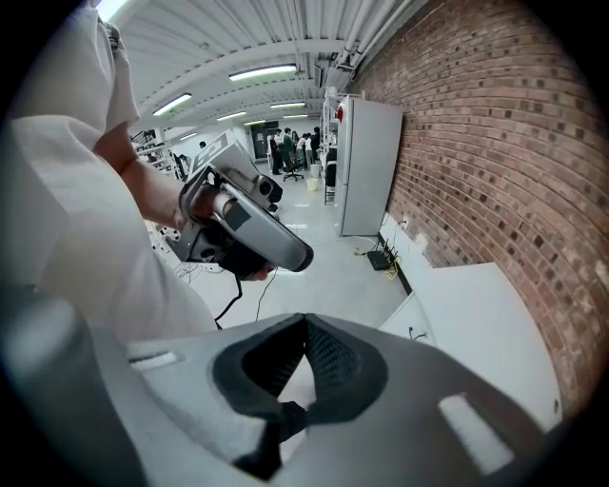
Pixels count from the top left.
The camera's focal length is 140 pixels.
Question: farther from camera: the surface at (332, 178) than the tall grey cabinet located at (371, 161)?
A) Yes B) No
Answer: A

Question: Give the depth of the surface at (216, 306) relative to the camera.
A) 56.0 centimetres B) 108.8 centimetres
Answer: B

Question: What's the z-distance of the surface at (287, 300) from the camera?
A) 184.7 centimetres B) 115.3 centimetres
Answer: B

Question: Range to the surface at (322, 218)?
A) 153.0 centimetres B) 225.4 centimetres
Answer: B

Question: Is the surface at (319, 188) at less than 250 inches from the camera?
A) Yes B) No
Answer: A

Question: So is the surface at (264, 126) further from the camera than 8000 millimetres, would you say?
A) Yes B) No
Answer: B

